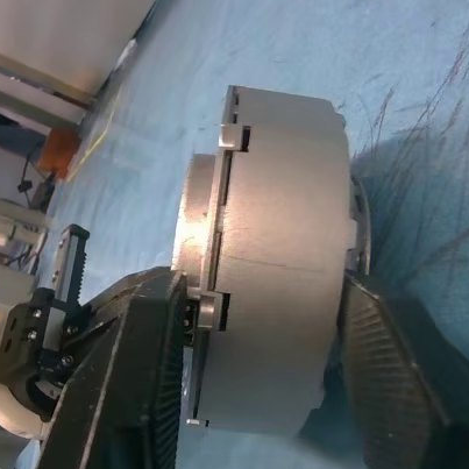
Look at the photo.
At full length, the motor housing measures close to 3 inches.
